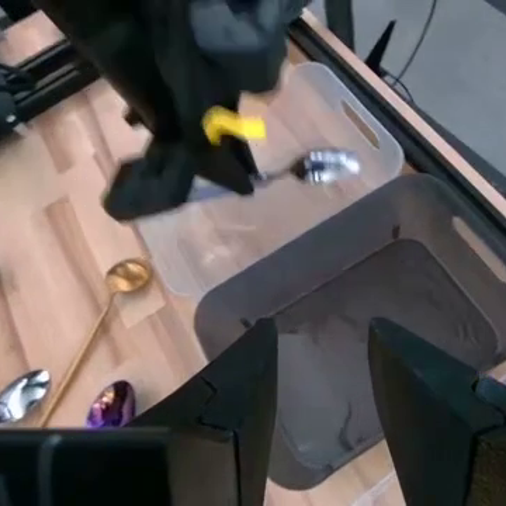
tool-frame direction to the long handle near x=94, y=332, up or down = down
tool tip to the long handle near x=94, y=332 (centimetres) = 35
